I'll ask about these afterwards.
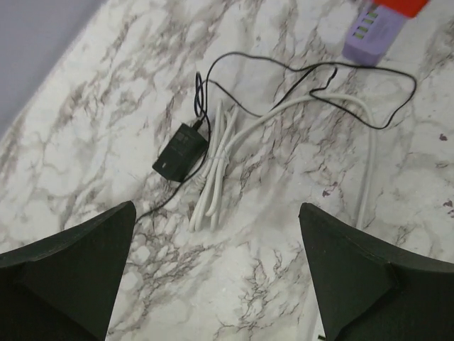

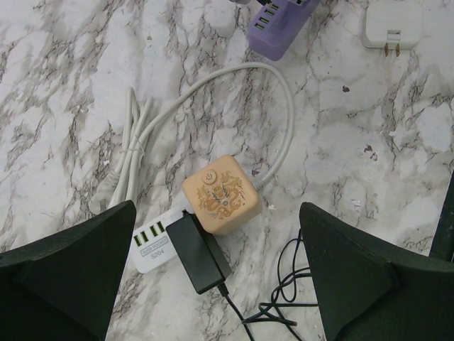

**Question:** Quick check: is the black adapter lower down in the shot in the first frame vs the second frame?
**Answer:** No

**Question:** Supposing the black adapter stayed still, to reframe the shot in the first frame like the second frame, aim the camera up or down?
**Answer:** Up

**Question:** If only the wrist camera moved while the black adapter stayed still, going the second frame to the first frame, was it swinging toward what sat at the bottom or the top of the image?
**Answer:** The bottom

